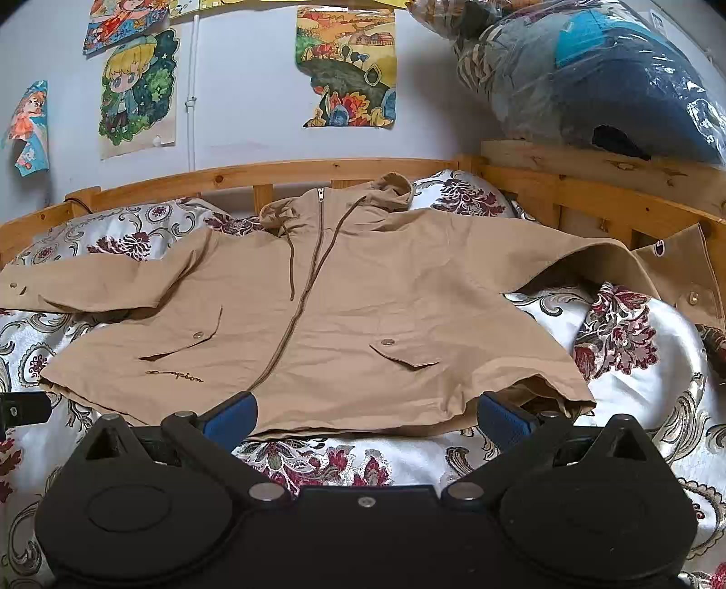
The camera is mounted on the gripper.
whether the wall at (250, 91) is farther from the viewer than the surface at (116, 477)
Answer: Yep
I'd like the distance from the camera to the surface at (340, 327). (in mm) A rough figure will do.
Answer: Roughly 436 millimetres
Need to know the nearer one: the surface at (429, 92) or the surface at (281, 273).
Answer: The surface at (281, 273)
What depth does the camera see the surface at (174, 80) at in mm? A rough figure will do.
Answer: Roughly 652 millimetres
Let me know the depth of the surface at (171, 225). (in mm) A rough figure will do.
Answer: Roughly 672 millimetres
